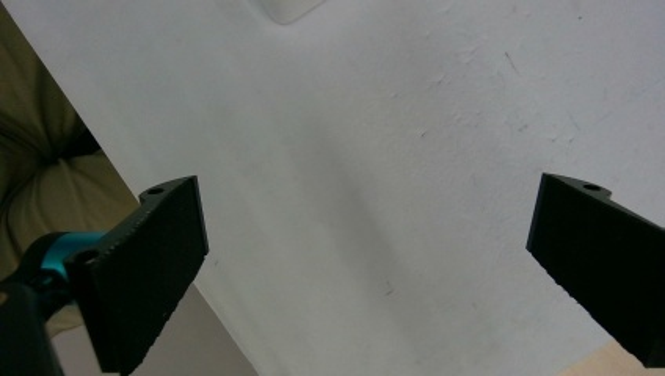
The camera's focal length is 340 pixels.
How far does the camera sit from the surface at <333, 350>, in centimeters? 21.4 centimeters, roughly.
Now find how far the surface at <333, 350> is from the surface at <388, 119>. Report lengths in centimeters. It's about 14.8 centimeters.
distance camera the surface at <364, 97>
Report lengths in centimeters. I'd say 20.8 centimeters.
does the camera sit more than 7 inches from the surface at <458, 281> Yes
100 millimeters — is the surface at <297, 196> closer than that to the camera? No
